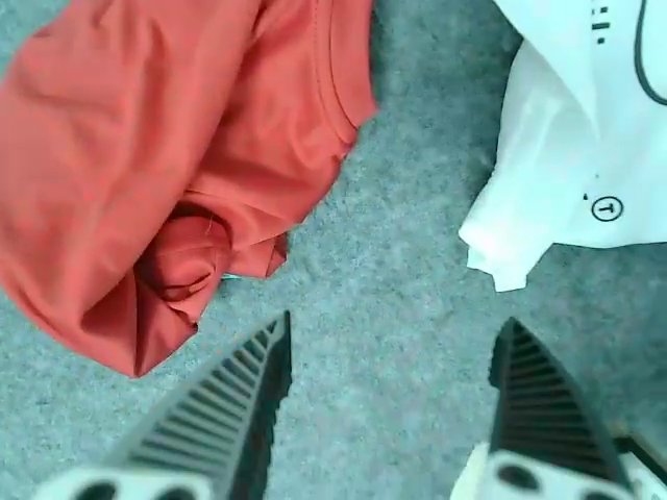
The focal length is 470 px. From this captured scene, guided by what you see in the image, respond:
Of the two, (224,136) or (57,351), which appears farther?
(57,351)

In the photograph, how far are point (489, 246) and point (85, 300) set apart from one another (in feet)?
0.532

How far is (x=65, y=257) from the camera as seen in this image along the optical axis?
0.584 ft

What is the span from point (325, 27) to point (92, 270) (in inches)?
4.78

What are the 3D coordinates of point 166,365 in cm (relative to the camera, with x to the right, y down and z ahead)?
(-8.4, 6.4, 25.4)

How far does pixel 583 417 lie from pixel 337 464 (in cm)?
19.4

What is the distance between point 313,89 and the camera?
185mm

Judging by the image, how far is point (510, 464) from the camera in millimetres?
74

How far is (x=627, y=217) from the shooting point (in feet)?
0.694

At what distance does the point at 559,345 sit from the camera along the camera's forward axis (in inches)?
8.88

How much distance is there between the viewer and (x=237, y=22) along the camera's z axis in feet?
0.547

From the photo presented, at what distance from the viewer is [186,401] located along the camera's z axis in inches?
3.63

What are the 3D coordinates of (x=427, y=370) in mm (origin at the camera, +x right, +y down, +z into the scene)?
(52, 63, 239)

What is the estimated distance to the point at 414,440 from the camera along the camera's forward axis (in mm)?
248

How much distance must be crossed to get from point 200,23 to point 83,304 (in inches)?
4.35

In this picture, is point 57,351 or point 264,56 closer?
point 264,56

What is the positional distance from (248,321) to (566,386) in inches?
6.70

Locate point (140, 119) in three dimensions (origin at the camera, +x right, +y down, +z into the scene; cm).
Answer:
(-6.9, -4.7, 17.8)

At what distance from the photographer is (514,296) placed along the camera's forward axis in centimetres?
22.5

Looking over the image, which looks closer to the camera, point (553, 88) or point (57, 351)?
point (553, 88)

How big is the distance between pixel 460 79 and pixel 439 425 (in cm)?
16.8
